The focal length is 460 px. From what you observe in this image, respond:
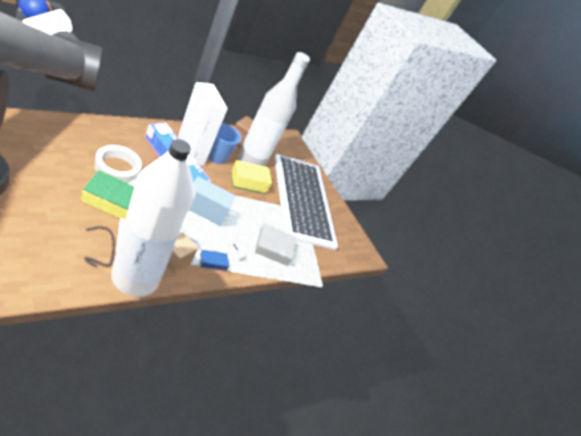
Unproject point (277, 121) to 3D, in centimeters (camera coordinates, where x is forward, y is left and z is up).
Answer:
(111.2, 3.2, 22.7)

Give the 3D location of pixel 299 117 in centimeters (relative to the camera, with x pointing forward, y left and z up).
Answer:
(283.3, -4.4, 59.8)

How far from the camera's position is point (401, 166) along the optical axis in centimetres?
241.2

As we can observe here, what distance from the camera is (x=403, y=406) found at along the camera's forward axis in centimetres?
168.1

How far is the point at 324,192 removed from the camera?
1252 mm

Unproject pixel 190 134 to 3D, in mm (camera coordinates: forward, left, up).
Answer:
(1087, 238, 197)

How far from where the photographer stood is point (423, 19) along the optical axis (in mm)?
2058

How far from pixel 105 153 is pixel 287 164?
1.586ft

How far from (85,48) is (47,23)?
0.492 feet

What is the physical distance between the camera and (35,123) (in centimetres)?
97.4

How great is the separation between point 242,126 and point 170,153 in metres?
0.613

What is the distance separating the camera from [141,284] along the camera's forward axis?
2.525ft

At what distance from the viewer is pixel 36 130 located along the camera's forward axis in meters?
0.962

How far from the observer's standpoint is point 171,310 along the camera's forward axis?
151.3cm

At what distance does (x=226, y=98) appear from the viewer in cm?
261.9
